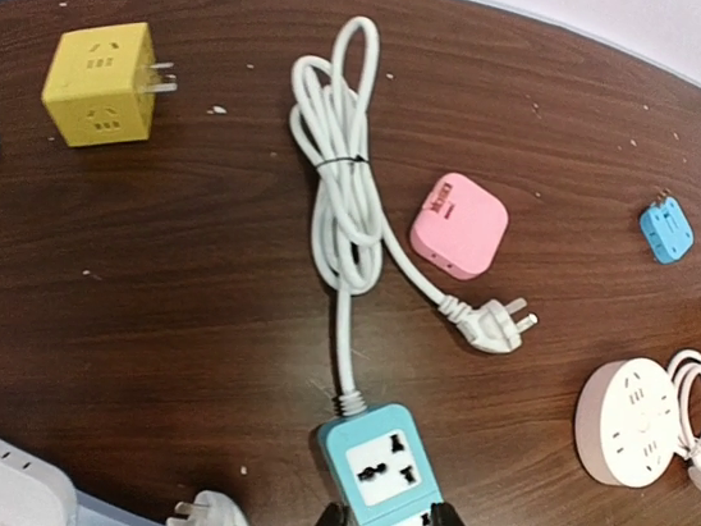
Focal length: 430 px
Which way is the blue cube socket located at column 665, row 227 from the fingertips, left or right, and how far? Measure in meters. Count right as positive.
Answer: +0.271
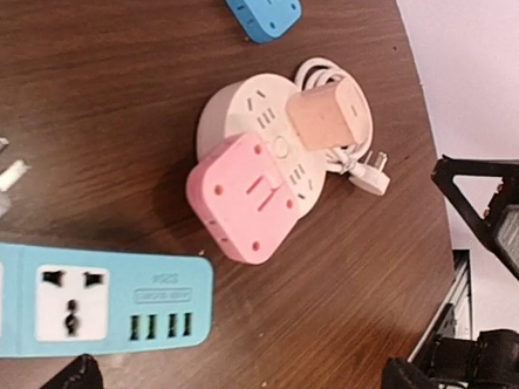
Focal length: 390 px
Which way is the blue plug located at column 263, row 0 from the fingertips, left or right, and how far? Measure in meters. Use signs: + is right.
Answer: +0.016
